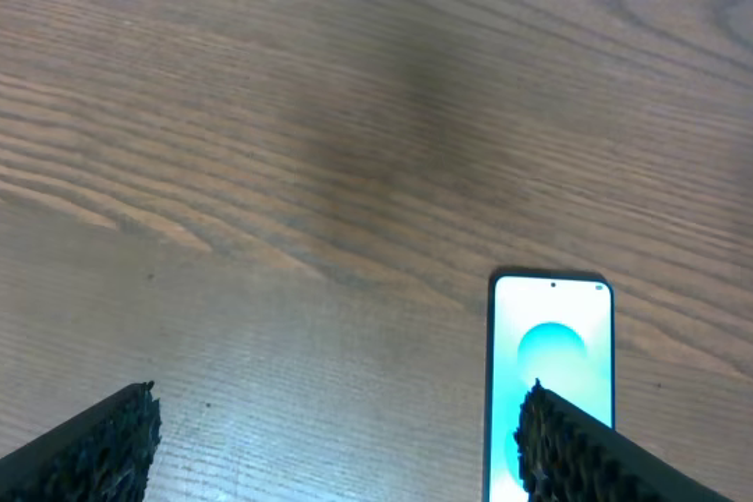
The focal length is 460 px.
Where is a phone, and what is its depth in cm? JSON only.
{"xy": [551, 307], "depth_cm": 27.9}
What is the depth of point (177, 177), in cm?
29.2
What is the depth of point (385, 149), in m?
0.299
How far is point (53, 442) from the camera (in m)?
0.068
